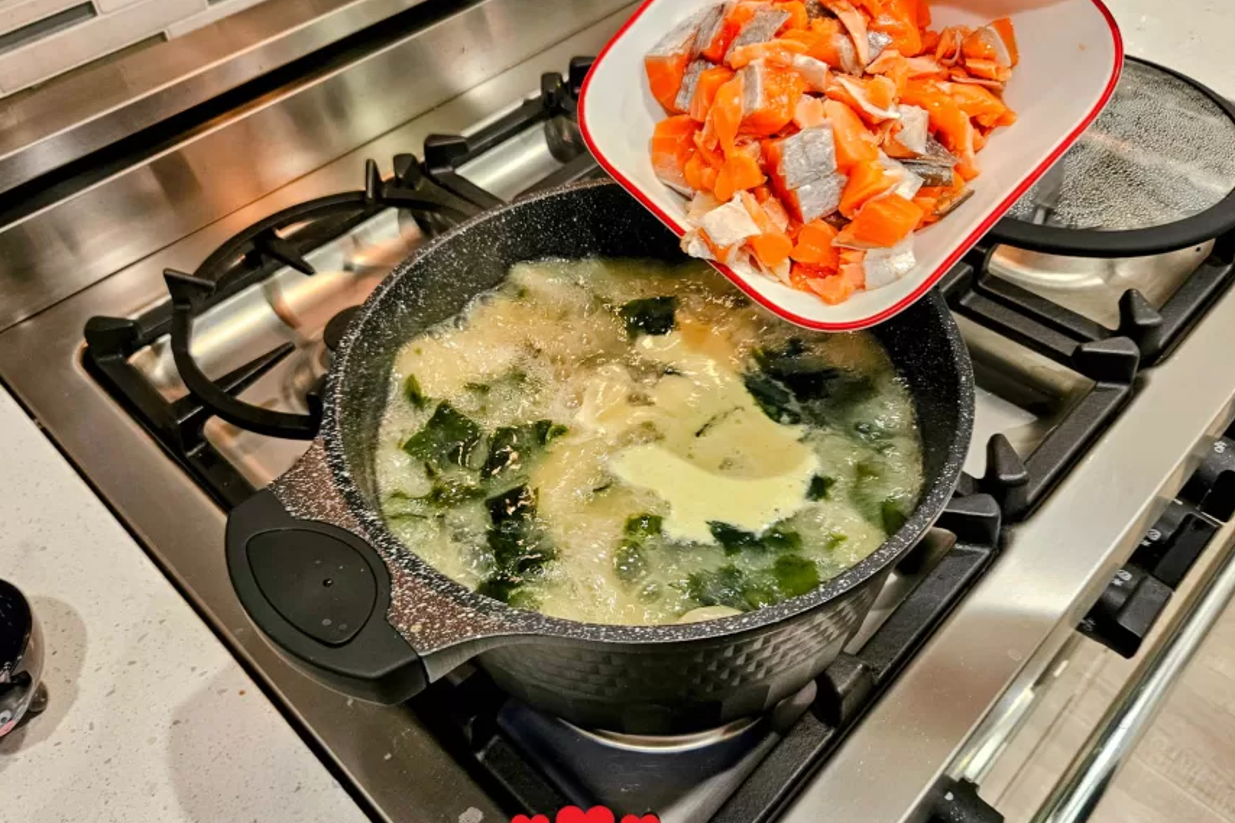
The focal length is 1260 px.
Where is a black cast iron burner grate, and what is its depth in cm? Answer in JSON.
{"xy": [291, 249], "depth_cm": 63.1}
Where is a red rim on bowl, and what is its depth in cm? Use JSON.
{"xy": [960, 248], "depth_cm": 50.3}
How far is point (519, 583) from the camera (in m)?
0.474
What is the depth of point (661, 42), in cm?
57.7
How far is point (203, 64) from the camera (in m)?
0.629
